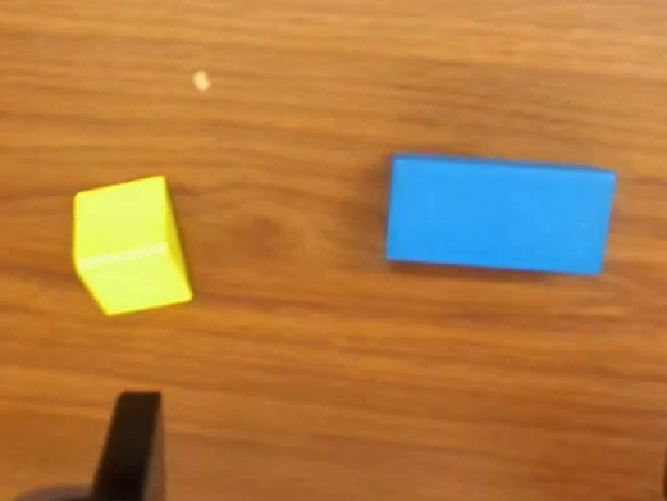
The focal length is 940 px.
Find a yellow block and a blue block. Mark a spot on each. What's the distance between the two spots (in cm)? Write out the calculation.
Yellow block: at (124, 242), depth ≈ 29.0 cm
Blue block: at (483, 214), depth ≈ 27.5 cm
Offset across the image ≈ 10.7 cm
Depth offset = 29.0 - 27.5 = 1.5 cm
Straight-line distance = √(offset across the image² + depth offset²) = √(10.7² + 1.5²) = 10.8 cm
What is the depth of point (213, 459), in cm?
32.4
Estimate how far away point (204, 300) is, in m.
0.31
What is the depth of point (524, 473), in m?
0.31
